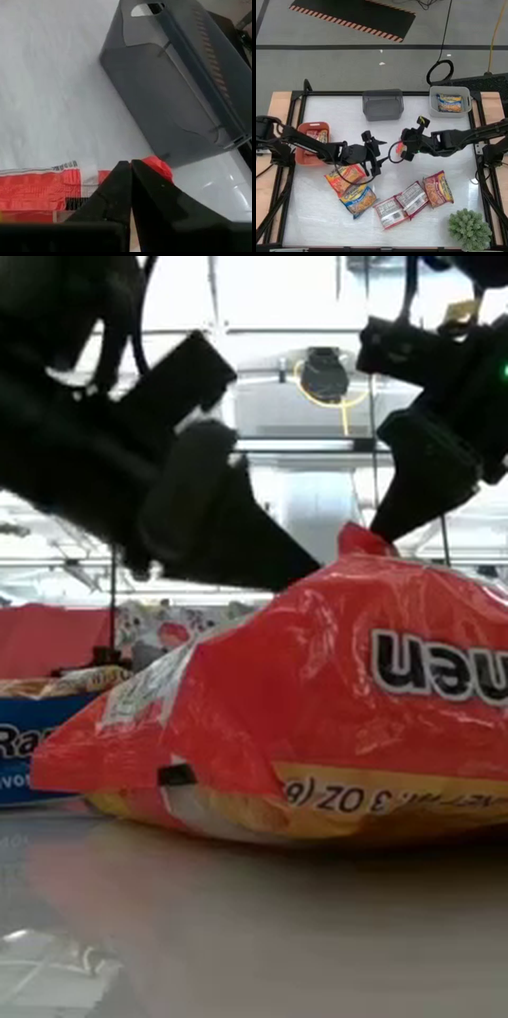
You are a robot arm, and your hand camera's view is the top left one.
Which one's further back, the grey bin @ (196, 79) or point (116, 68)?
The grey bin @ (196, 79) is the farther one.
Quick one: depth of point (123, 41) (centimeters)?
Somewhere near 27.6 cm.
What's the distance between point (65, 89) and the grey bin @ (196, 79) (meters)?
Just about 0.207 m.
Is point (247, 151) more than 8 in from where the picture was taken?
yes
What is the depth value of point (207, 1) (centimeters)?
That's 247.8 cm.
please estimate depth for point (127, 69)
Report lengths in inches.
Its depth is about 11.2 in.
